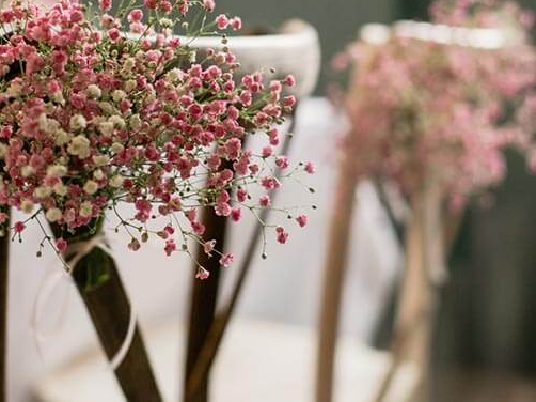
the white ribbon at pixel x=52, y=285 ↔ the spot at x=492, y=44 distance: 0.9 meters
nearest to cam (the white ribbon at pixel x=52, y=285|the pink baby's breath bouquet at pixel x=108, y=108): The pink baby's breath bouquet
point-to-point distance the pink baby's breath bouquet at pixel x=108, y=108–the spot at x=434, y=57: 1.0 meters
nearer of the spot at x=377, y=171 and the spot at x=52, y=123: The spot at x=52, y=123
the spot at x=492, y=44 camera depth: 1.8 meters
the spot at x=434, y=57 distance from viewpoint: 1.7 meters
